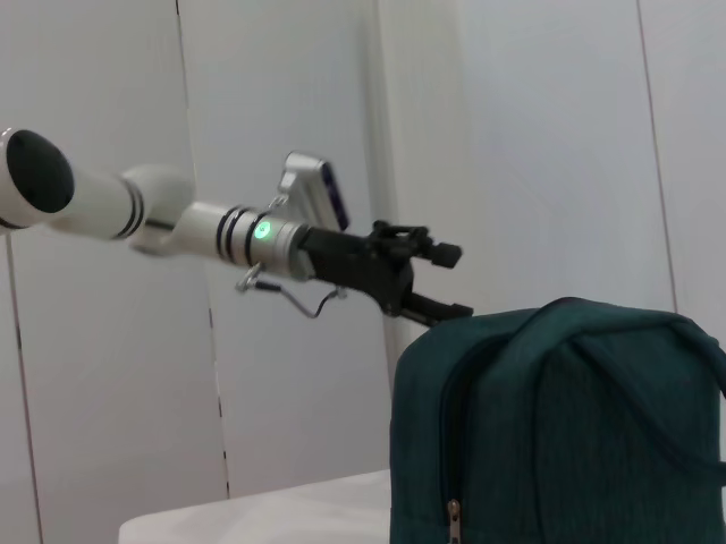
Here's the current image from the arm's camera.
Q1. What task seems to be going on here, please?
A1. Possibly reaching for or handling a bag.

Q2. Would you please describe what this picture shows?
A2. A white robot arm with a black gripper reaches towards a dark teal fabric bag, with a white surface and pale panels behind them.

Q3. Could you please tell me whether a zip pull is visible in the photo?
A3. Yes, near the bottom.

Q4. Where along the depth axis is the point at column 5, row 296, counting from the camera? (in cm) Roughly is fine. Say it as you would aloud.
A4. one hundred thirty-three centimetres

